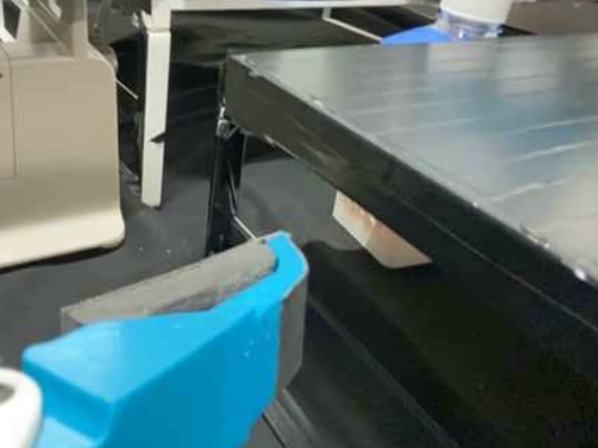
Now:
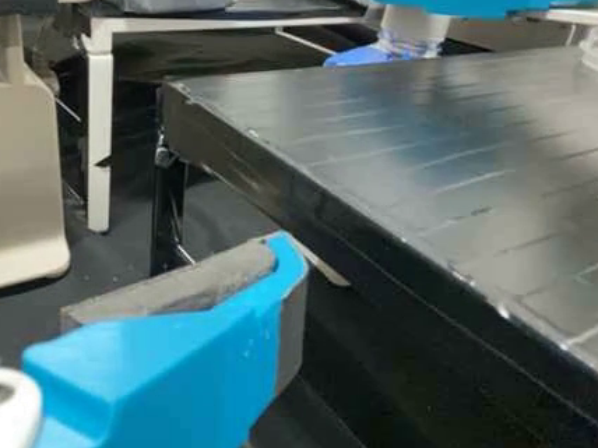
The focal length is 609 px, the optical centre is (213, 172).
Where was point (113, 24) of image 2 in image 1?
[173, 2]
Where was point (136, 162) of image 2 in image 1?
[184, 143]
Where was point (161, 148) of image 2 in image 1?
[222, 120]
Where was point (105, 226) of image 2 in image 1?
[158, 201]
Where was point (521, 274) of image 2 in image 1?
[596, 239]
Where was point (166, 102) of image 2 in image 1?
[229, 75]
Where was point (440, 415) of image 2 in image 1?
[492, 394]
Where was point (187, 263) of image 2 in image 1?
[243, 234]
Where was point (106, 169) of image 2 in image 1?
[160, 145]
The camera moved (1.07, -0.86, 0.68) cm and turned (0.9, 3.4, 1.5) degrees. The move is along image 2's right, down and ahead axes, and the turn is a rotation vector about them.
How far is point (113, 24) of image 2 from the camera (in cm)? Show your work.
Match in image 1: (173, 2)
Lens distortion: small
Without the rotation = (173, 2) rotated by (-0.9, -3.4, -1.5) degrees = (132, 13)
Disparity in x = 132 - 113 = 19 px
Pixels from centre = 132 - 213 = -81 px
Depth = (focal length * move right - pixels from centre * move ahead) / disparity = (609 * 1.07 - (-81) * 0.68) / 19 = (651.63 - (-55.08)) / 19 = 706.71 / 19 = 37.2 cm
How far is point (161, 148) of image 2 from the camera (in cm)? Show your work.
Match in image 1: (222, 120)
Lens distortion: small
Without the rotation = (222, 120) rotated by (-0.9, -3.4, -1.5) degrees = (185, 130)
Disparity in x = 185 - 161 = 24 px
Pixels from centre = 185 - 213 = -28 px
Depth = (focal length * move right - pixels from centre * move ahead) / disparity = (609 * 1.07 - (-28) * 0.68) / 24 = (651.63 - (-19.04)) / 24 = 670.67 / 24 = 27.9 cm
